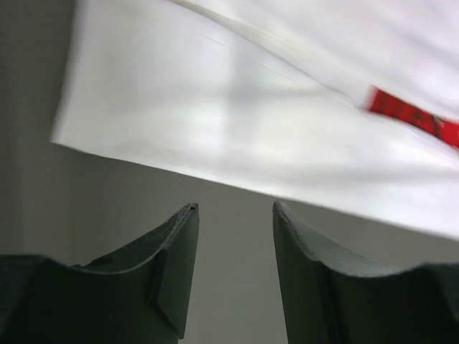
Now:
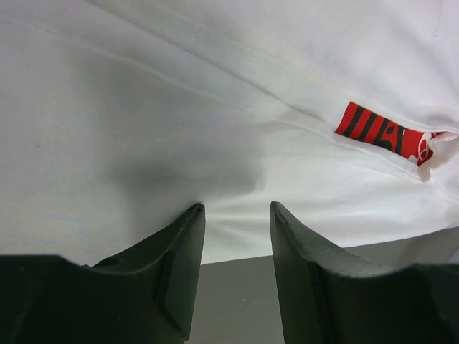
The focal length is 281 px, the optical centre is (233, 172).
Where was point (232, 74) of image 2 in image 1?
[275, 56]
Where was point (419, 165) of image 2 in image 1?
[455, 149]
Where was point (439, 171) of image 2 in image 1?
out of view
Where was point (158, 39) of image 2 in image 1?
[236, 35]
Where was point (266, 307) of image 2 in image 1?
hidden
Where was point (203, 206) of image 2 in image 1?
moved
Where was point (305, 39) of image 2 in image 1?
[321, 37]
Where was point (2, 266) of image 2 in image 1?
on the gripper
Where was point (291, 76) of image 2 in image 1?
[314, 60]
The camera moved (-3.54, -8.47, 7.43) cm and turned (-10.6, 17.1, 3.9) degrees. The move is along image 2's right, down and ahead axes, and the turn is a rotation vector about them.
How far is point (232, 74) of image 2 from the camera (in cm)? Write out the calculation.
In image 1: (275, 56)
Lens distortion: small
Corrected for the turn = (275, 56) rotated by (10.6, -17.1, -3.9) degrees = (179, -12)
Disparity in y = -12 - 74 = -86 px
Pixels from centre = -12 - 172 = -184 px
Depth = (focal length * move down - pixels from centre * move ahead) / disparity = (281 * (-8.47) - (-184) * 7.43) / (-86) = (-2380.07 - (-1367.12)) / (-86) = -1012.95 / (-86) = 11.8 cm
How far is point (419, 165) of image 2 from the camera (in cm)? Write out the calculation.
In image 1: (455, 149)
Lens distortion: small
Corrected for the turn = (455, 149) rotated by (10.6, -17.1, -3.9) degrees = (343, 92)
Disparity in x = 343 - 419 = -76 px
Pixels from centre = 343 - 233 = 110 px
Depth = (focal length * move right - pixels from centre * move ahead) / disparity = (281 * (-3.54) - 110 * 7.43) / (-76) = (-994.74 - 817.3) / (-76) = -1812.04 / (-76) = 23.8 cm
